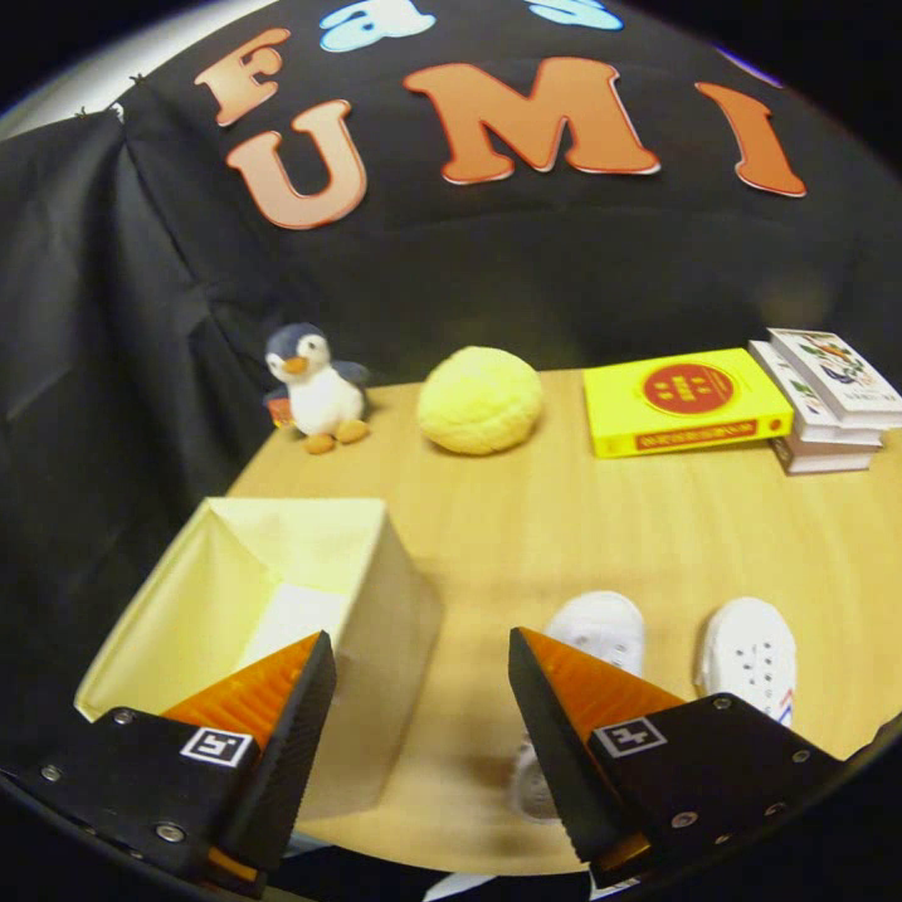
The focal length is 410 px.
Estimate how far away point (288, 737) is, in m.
0.077
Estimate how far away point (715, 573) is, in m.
0.298
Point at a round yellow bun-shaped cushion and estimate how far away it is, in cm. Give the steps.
Location: (479, 400)
Edge pixels: (417, 394), (542, 408)
Size in the image = sqrt((542 - 417)^2 + (408 - 394)^2) = 126 px
Real size ≈ 15.6 cm
Distance = focal length * real size / size in the image = 410 * 15.6 / 126 = 50.8 cm
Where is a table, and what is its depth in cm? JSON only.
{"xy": [664, 528], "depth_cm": 35.6}
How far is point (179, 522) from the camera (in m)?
0.951
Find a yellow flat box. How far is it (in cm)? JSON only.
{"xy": [683, 400], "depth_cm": 41.7}
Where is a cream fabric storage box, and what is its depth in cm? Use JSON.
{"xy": [361, 591], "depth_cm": 22.8}
